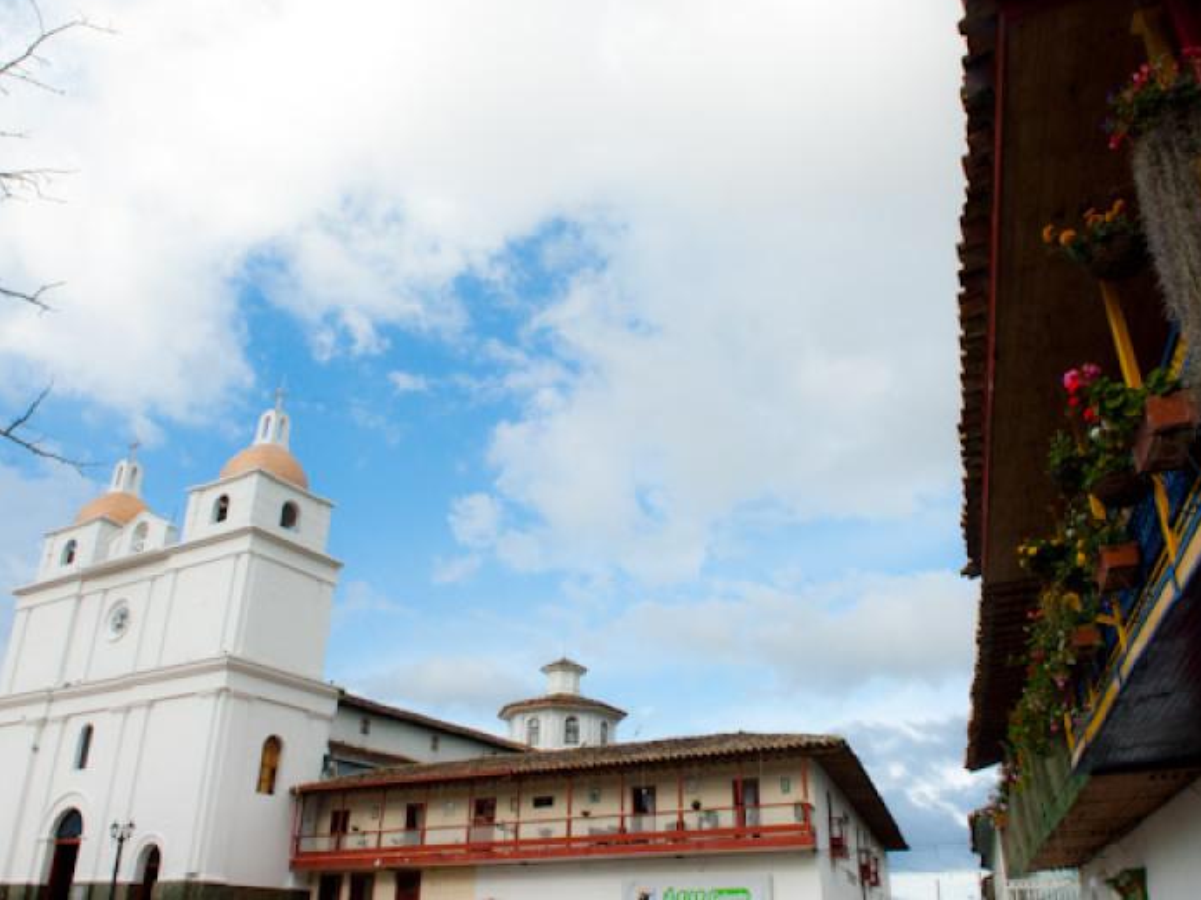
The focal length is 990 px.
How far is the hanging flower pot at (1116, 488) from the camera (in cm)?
498.8
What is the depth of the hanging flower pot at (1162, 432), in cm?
414.1
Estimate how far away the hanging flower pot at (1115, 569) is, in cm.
548.0
